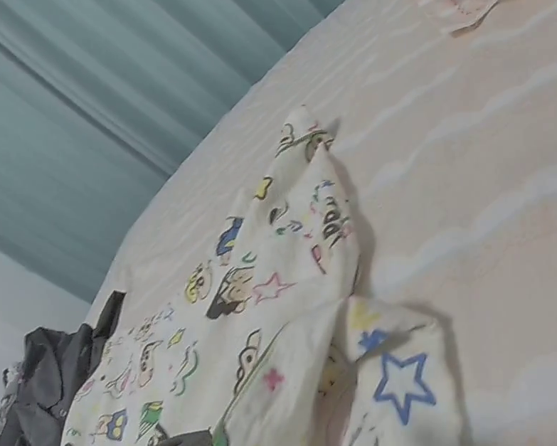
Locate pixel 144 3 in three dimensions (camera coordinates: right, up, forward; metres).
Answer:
(-0.577, 0.875, 1.391)

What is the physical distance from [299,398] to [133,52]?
1738 millimetres

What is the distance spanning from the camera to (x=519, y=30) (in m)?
0.201

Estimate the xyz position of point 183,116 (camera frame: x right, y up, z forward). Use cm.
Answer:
(-44.9, 48.7, 171.2)

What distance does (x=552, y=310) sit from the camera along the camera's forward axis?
9.4 centimetres

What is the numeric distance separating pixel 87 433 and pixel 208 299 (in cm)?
27.8

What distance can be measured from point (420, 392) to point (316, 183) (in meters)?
0.166

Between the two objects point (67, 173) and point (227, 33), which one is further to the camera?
point (67, 173)

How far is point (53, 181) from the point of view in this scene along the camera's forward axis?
2.083 meters

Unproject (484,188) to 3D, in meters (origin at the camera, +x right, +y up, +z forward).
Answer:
(0.092, 0.017, 0.149)

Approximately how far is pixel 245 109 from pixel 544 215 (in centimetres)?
92.5

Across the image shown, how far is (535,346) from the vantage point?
92 mm

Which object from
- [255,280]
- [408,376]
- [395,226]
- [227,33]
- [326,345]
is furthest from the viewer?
[227,33]

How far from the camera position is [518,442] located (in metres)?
0.079

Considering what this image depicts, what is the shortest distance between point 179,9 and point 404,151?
4.953 ft

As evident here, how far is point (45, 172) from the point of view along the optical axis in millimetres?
2048

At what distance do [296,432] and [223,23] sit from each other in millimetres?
1572

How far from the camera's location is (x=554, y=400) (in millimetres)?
78

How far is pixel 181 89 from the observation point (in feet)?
5.344

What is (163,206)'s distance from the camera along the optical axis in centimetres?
114.0

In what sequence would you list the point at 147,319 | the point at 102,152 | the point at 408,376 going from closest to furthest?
1. the point at 408,376
2. the point at 147,319
3. the point at 102,152

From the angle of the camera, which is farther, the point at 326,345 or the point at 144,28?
the point at 144,28

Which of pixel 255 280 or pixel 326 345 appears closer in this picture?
pixel 326 345
